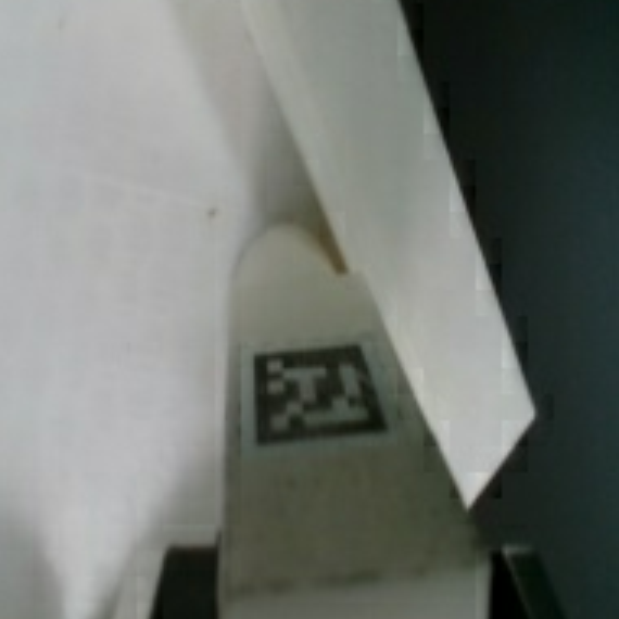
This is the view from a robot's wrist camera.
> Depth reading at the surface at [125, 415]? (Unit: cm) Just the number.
14.1
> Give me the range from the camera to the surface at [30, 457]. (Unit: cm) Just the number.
13.9
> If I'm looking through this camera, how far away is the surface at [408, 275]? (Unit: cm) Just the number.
12.0
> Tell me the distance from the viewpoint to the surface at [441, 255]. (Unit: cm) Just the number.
12.1
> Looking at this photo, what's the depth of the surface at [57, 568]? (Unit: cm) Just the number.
14.6
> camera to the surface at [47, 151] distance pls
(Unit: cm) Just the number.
12.7
